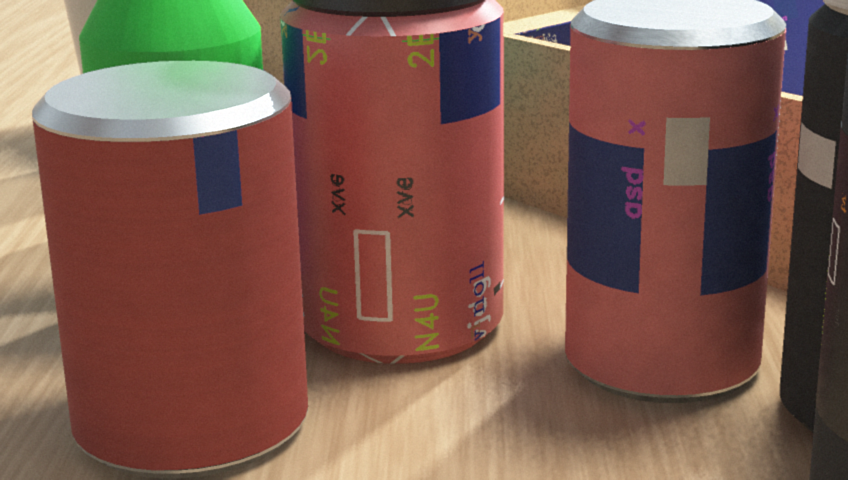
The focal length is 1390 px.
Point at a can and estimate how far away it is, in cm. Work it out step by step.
Location: (671, 193)
Edges: (568, 199), (772, 202)
Size in pixels = √((772 - 568)² + (202 - 199)²) = 204 px
True size ≈ 6.4 cm
Depth = focal length · true size / size in pixels = 1390 · 6.4 / 204 = 43.6 cm
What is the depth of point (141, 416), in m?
0.40
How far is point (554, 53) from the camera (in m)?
0.59
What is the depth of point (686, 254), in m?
0.43
